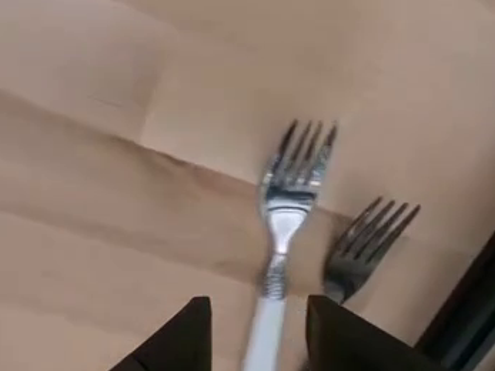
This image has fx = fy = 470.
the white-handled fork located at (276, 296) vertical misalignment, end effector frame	down by 4.7 cm
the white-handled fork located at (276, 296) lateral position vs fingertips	right by 1.5 cm
